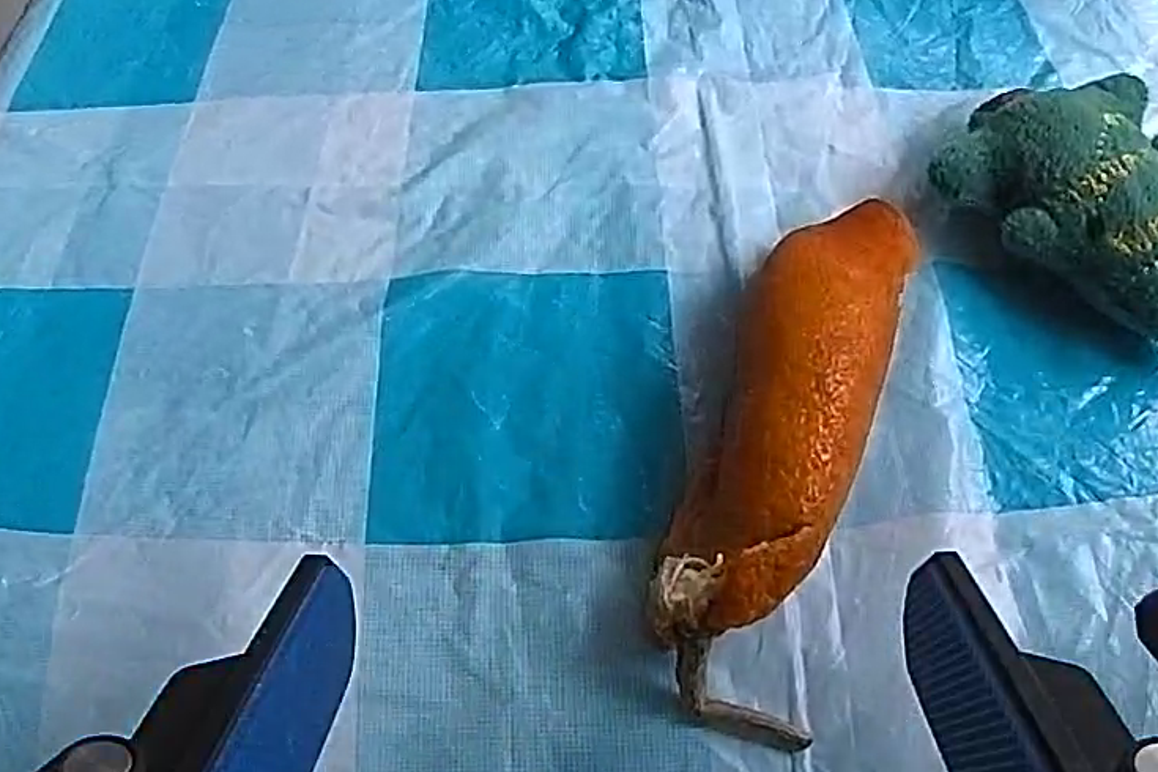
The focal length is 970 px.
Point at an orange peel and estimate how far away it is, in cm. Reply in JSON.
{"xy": [793, 400], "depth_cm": 15.0}
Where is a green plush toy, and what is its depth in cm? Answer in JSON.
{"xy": [1084, 210], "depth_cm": 17.7}
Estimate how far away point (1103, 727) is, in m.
0.079
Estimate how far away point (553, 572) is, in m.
0.153
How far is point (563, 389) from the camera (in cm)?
17.4
